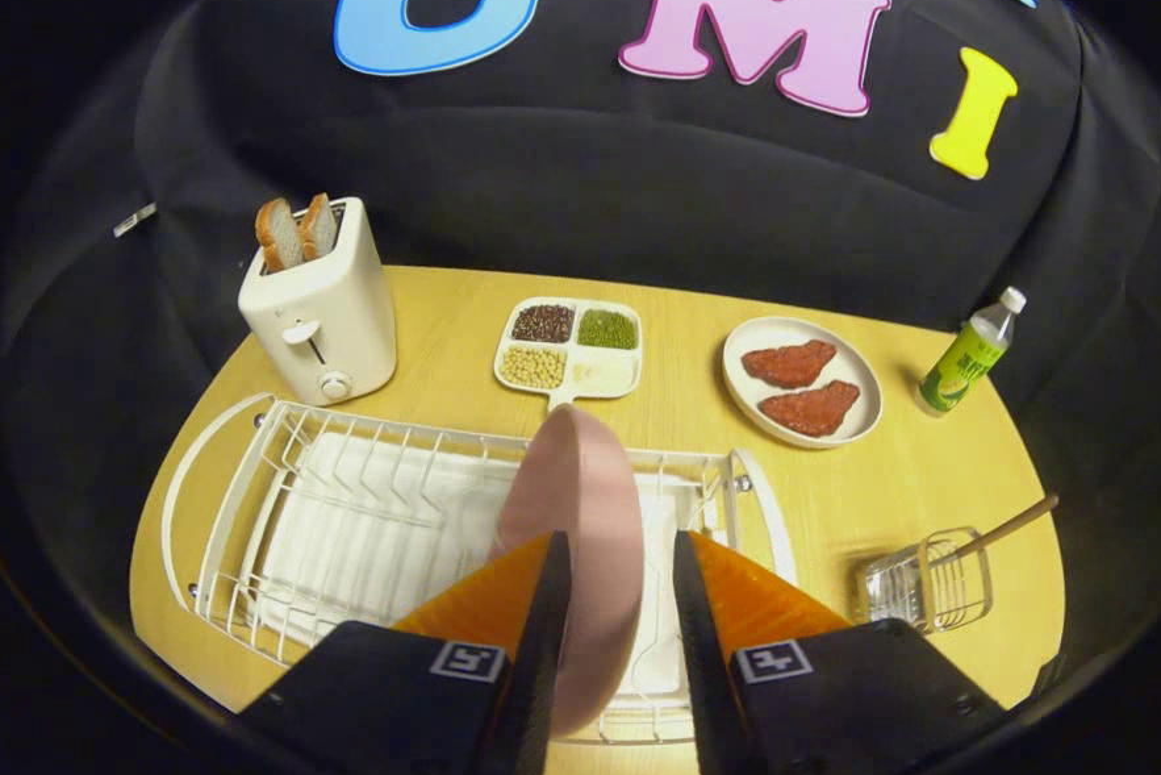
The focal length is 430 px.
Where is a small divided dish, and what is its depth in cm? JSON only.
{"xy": [547, 363], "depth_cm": 45.6}
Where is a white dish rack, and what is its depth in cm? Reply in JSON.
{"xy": [354, 524], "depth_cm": 29.7}
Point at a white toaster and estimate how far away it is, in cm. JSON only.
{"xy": [320, 304], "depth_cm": 30.0}
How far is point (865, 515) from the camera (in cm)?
36.5
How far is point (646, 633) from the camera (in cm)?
26.3
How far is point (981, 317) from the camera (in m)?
0.380
